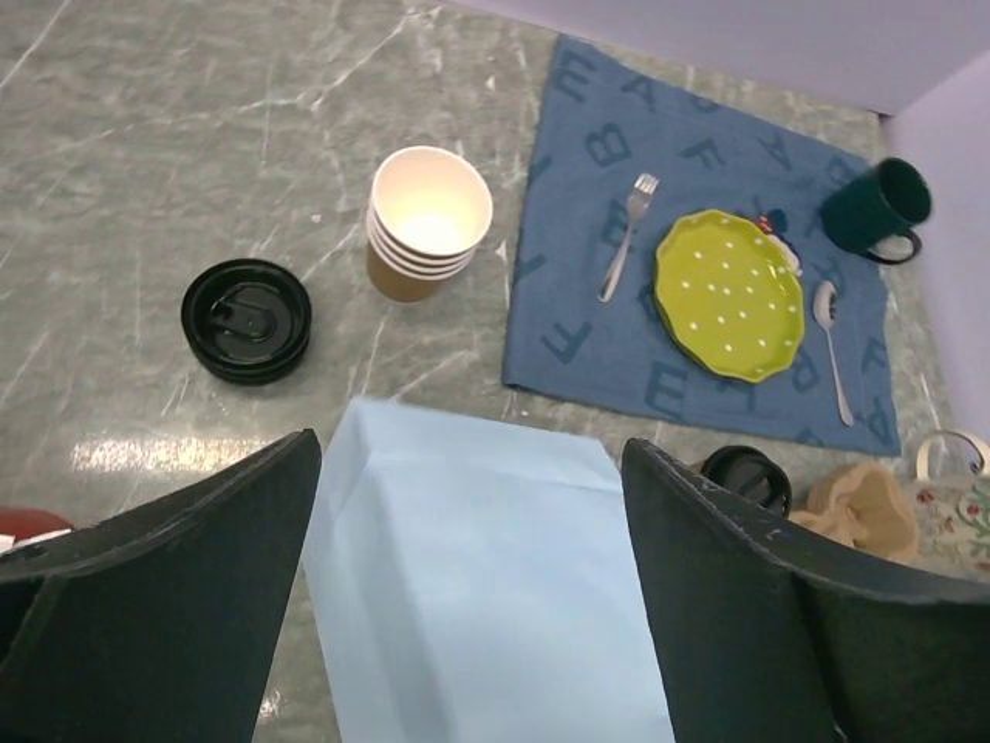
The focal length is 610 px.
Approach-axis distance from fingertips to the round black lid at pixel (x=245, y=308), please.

9.7 inches.

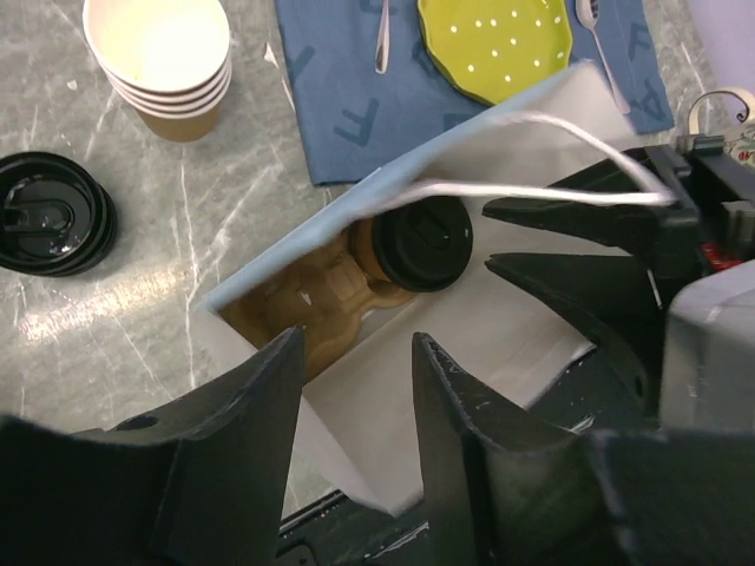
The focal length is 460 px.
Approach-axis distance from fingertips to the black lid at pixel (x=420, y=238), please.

6.7 inches.

